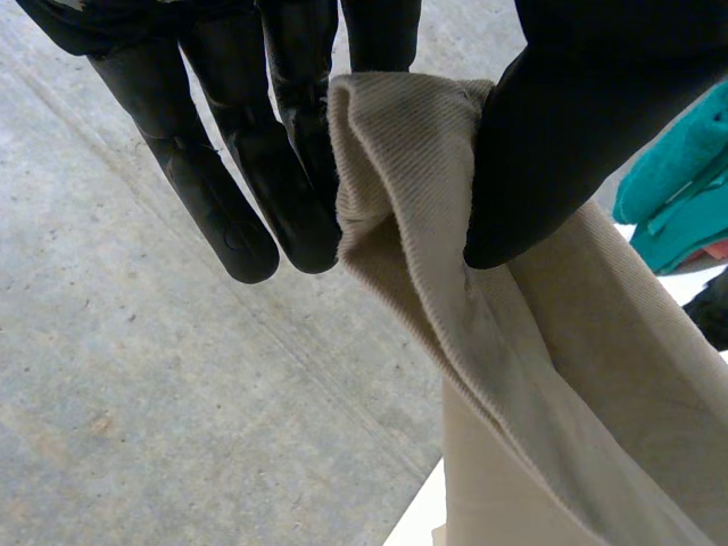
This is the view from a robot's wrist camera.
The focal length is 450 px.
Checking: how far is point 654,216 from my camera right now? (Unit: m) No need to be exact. 0.64 m.
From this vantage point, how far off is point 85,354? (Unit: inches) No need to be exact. 23 in.
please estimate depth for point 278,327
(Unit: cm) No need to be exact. 69 cm.
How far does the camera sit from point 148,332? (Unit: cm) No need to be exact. 62 cm.
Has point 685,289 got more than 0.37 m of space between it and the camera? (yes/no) Yes.
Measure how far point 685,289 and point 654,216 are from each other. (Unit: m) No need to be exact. 0.12 m.
